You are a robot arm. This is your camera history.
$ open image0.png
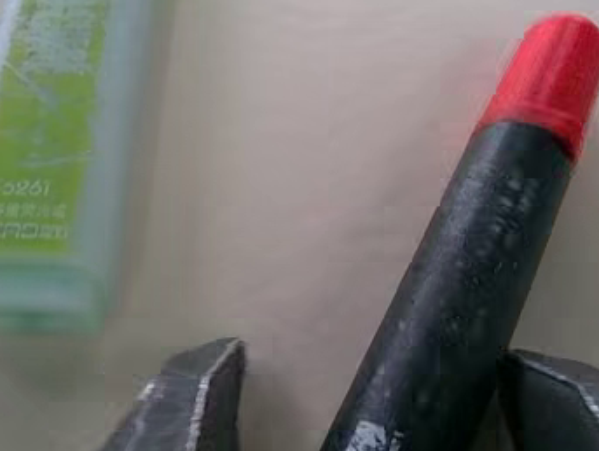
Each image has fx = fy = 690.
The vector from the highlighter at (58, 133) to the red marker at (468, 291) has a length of 6.7 cm.
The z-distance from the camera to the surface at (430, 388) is 8.5 cm.
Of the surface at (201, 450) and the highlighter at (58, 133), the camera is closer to the surface at (201, 450).
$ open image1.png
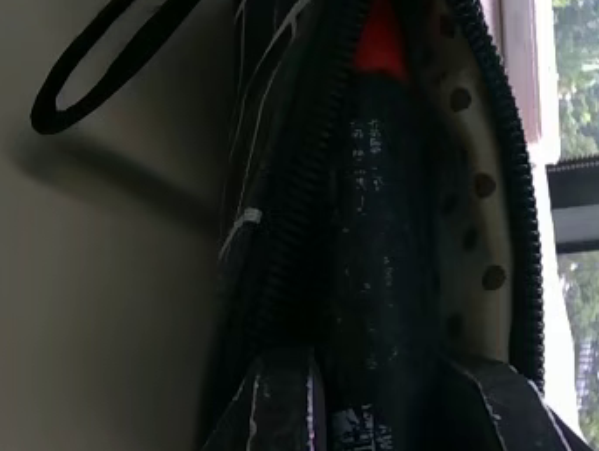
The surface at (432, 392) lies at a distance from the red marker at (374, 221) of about 2.6 cm.
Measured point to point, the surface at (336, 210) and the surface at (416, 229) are 1.3 cm apart.
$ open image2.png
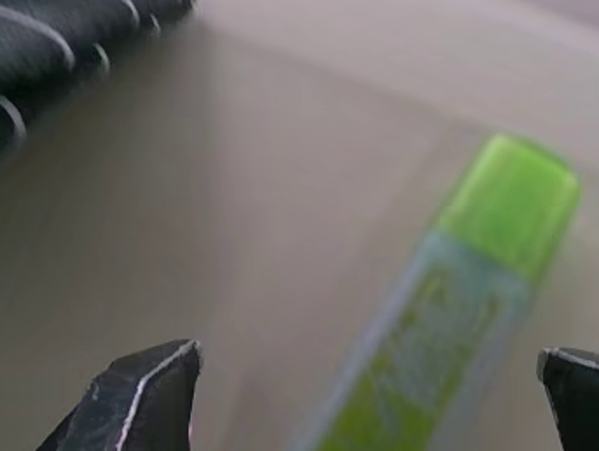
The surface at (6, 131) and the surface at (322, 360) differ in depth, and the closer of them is the surface at (6, 131).
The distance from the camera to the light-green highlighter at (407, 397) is 11.5 cm.
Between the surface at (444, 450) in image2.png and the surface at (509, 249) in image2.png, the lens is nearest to the surface at (444, 450) in image2.png.
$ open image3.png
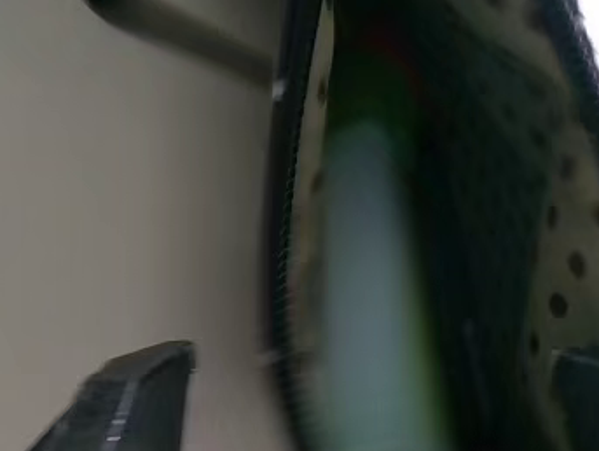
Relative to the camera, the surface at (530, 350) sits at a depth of 11.7 cm.
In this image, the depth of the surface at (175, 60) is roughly 15.0 cm.
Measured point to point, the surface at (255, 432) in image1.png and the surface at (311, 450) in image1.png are 0.7 cm apart.
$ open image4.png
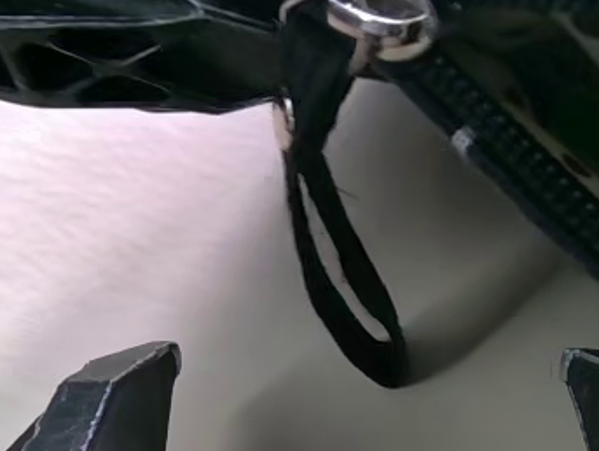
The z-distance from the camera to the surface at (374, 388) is 11.5 cm.
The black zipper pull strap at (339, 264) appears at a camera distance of 12.6 cm.
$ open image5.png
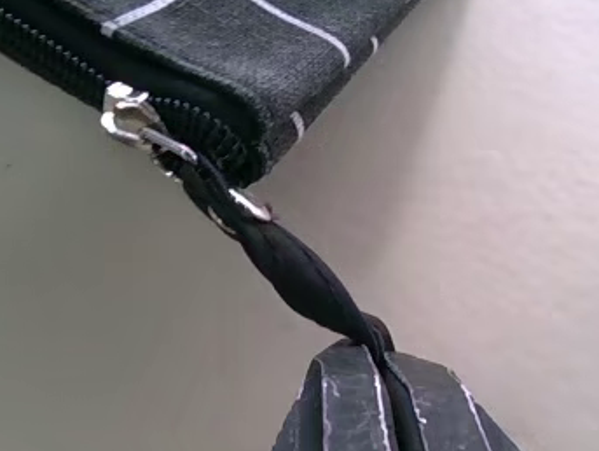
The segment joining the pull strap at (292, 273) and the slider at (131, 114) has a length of 3.3 cm.
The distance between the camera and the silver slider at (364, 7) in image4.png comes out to 7.2 cm.
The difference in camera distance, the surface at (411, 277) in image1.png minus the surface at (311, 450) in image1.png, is 3.1 cm.
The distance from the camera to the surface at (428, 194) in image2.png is 15.4 cm.
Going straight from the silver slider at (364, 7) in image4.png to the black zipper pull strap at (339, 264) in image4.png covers 6.1 cm.
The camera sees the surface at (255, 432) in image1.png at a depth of 6.8 cm.
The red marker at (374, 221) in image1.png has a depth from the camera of 9.8 cm.
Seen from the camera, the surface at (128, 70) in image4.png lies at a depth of 8.7 cm.
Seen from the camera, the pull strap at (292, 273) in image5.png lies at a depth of 9.1 cm.
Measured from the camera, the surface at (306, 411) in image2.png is 12.3 cm away.
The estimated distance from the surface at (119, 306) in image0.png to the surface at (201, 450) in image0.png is 4.6 cm.
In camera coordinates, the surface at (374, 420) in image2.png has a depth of 11.2 cm.
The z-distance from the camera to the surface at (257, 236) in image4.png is 13.4 cm.
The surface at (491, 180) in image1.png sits 11.3 cm from the camera.
